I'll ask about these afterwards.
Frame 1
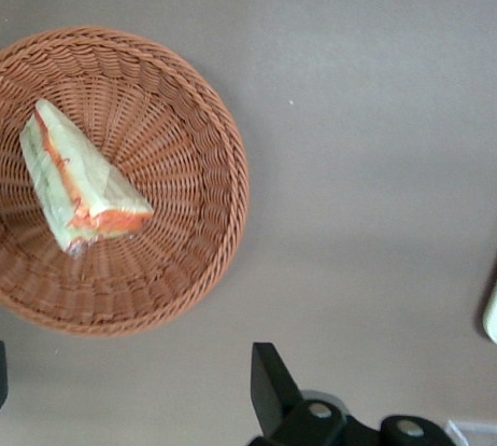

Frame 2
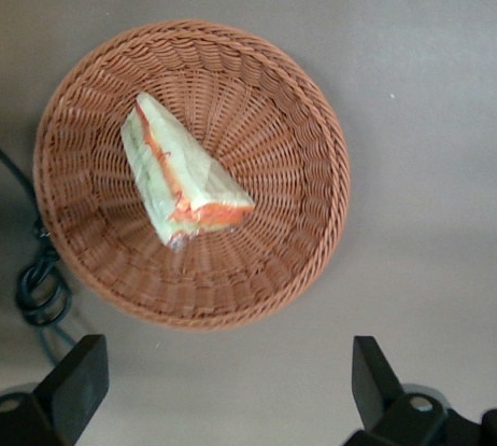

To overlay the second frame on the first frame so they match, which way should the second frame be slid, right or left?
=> left
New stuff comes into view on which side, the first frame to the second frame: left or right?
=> left
